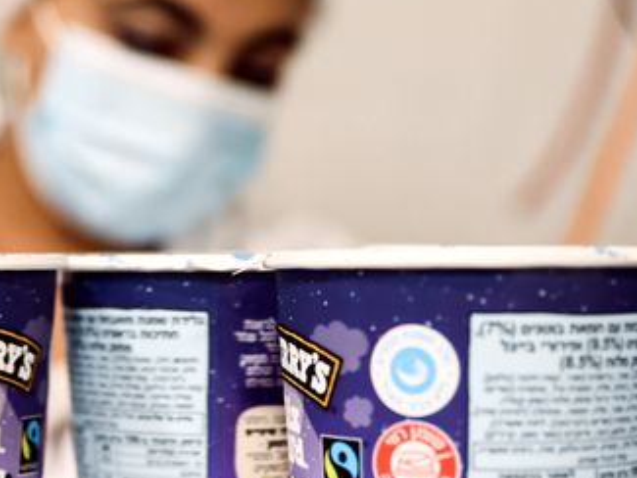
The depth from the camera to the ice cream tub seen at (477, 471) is 489 millimetres.
